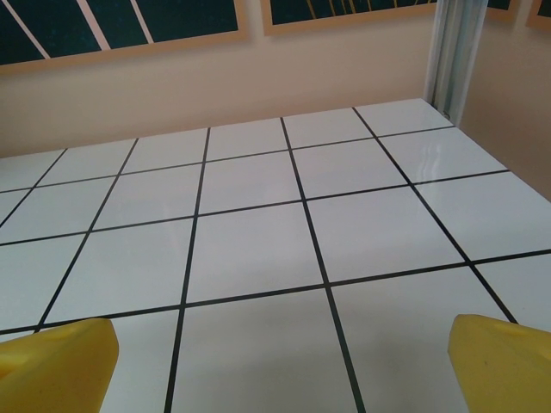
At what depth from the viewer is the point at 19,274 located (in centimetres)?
27.5

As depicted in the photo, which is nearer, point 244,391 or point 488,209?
point 244,391

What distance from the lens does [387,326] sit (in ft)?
0.664

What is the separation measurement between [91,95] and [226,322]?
37.6cm

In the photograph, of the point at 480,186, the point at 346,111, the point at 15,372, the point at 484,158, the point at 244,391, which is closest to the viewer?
the point at 15,372

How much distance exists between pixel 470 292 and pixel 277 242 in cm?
13.7

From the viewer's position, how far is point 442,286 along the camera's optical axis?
8.67 inches

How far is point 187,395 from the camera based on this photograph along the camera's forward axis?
0.602ft

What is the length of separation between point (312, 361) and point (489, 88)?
1.293ft

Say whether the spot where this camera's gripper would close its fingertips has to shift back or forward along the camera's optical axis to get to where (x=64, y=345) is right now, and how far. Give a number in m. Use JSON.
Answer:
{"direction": "back", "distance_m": 0.019}

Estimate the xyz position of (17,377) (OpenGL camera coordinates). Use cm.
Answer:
(-4.7, -3.1, -6.2)

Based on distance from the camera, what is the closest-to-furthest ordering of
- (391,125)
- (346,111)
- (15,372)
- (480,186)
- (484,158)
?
1. (15,372)
2. (480,186)
3. (484,158)
4. (391,125)
5. (346,111)

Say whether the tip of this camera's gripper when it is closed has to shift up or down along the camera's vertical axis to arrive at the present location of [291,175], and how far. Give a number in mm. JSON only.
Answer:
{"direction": "up", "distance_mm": 69}

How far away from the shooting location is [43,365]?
67mm

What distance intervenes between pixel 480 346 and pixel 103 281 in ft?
0.833

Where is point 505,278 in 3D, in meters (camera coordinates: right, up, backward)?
(0.150, -0.044, -0.220)

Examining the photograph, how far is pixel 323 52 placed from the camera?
0.441 meters

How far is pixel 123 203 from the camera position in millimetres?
341

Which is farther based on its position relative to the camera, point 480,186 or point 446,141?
point 446,141

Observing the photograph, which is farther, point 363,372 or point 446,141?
point 446,141

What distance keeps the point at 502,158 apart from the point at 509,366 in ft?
1.267

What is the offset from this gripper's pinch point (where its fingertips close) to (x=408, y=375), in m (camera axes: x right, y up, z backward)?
(0.068, -0.053, -0.086)

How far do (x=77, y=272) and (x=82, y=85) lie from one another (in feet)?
0.917

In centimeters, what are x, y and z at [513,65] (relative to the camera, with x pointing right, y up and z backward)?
(25.8, 15.6, -36.4)

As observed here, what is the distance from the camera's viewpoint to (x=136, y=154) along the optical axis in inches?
16.78

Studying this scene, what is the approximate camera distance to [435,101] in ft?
1.557

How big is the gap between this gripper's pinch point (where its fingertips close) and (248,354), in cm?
11.8
